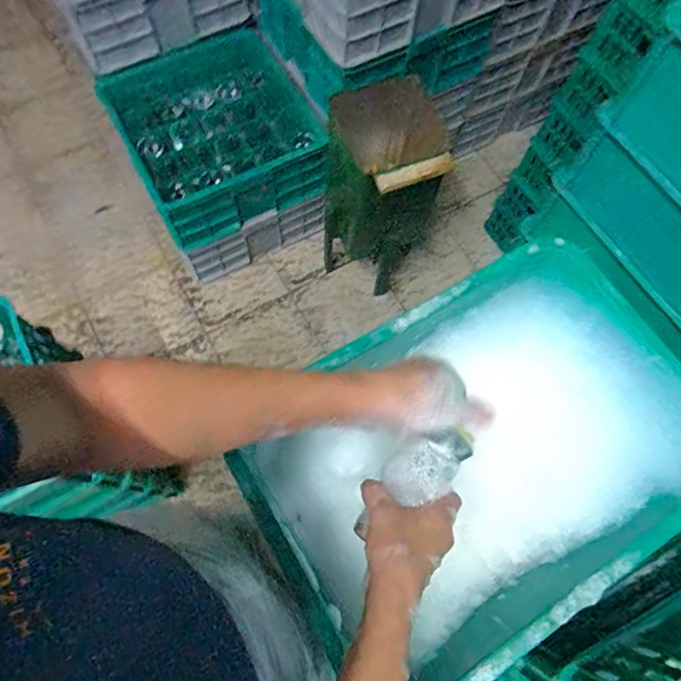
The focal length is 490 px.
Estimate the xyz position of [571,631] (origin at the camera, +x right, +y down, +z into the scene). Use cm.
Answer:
(36.0, 45.5, 75.9)

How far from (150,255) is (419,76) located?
1.001 metres

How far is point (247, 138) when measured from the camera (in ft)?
4.592

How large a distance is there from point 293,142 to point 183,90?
0.371 m

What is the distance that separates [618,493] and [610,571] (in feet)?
0.399

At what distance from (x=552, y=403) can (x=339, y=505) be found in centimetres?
32.2

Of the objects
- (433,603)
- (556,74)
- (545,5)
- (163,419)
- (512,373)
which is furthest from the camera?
(556,74)

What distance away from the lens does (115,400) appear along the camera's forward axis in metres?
0.356

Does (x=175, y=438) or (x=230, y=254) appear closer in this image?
(x=175, y=438)

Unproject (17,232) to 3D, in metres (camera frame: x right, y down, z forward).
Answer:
(-1.081, -0.362, 1.629)

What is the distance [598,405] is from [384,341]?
0.304 m

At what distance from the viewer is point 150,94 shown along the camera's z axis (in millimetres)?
1400

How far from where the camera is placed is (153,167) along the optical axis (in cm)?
141.2

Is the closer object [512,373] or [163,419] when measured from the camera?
[163,419]

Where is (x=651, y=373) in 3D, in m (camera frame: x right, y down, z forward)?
(0.404, 0.043, 0.631)

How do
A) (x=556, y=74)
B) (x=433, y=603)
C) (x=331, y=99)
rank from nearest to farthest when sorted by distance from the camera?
(x=433, y=603), (x=331, y=99), (x=556, y=74)

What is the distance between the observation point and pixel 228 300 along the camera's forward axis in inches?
62.34

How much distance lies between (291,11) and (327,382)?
52.79 inches

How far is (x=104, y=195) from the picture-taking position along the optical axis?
1.704 metres

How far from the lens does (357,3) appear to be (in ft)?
3.590

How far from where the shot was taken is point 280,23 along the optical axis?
1394 mm

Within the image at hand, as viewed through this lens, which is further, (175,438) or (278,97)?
(278,97)

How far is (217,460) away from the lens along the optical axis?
0.529 m
